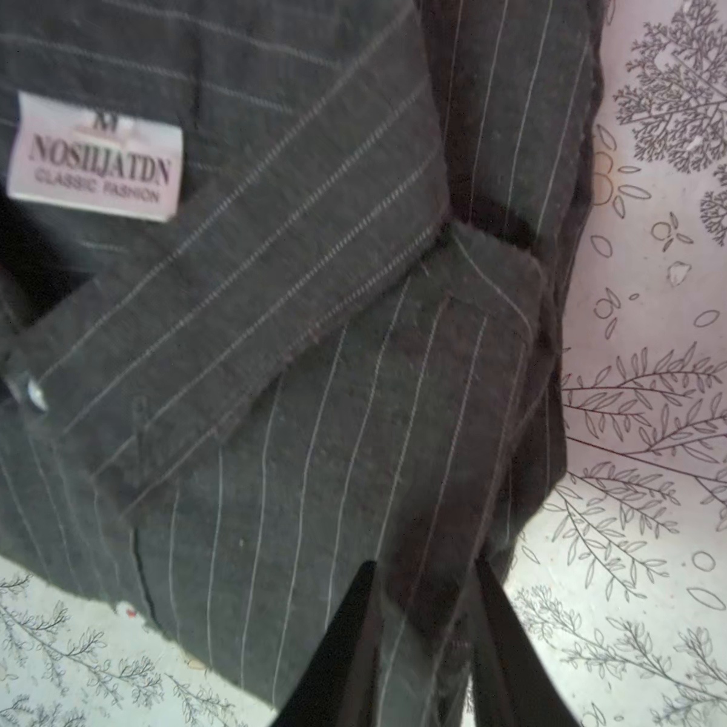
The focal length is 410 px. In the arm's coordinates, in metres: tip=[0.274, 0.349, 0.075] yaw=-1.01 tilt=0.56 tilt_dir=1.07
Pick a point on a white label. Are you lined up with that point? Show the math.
White label: pixel (89, 160)
Spot straight below the gripper: (441, 549)
Gap right in the image: about -0.081 m
Gap up in the image: about 0.096 m
Image right, in the arm's axes = (cos(yaw), sin(yaw)) = (cos(-1.01), sin(-1.01)) = (0.532, -0.847)
Image up, in the arm's axes = (-sin(yaw), cos(yaw)) = (0.847, 0.532)
Move = gap right * image right + gap up * image up = -0.081 * (0.532, -0.847) + 0.096 * (0.847, 0.532) = (0.038, 0.120) m
Goal = tip + move = (0.274, 0.349) + (0.038, 0.120) = (0.312, 0.469) m
Length of the move = sqrt(0.038^2 + 0.120^2) = 0.126 m
Lined up (within 0.02 m)? 0.126 >= 0.02, so no
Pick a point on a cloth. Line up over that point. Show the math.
Cloth: pixel (179, 455)
Spot straight below the gripper: (441, 549)
Gap right in the image: about -0.063 m
Gap up in the image: about 0.026 m
Image right, in the arm's axes = (cos(yaw), sin(yaw)) = (cos(-1.01), sin(-1.01)) = (0.532, -0.847)
Image up, in the arm's axes = (-sin(yaw), cos(yaw)) = (0.847, 0.532)
Move = gap right * image right + gap up * image up = -0.063 * (0.532, -0.847) + 0.026 * (0.847, 0.532) = (-0.011, 0.067) m
Goal = tip + move = (0.274, 0.349) + (-0.011, 0.067) = (0.263, 0.416) m
Length of the move = sqrt((-0.011)^2 + 0.067^2) = 0.068 m
Already lined up (within 0.02 m)? 0.068 >= 0.02, so no
